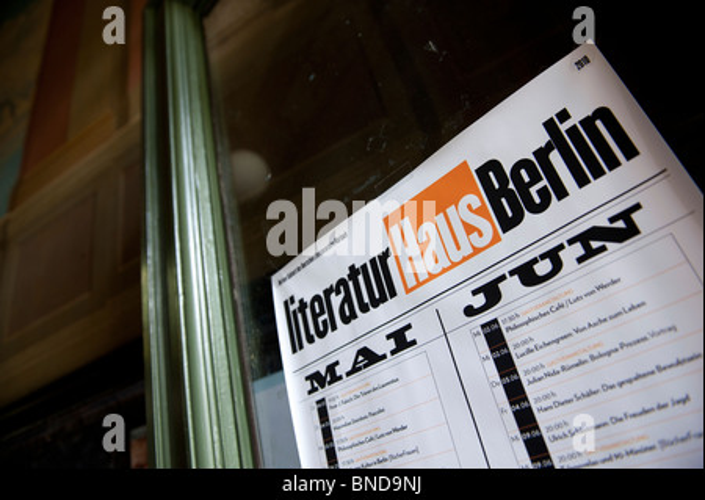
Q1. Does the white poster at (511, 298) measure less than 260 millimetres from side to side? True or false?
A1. false

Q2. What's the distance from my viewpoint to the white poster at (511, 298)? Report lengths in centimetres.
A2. 44.8 centimetres or so.

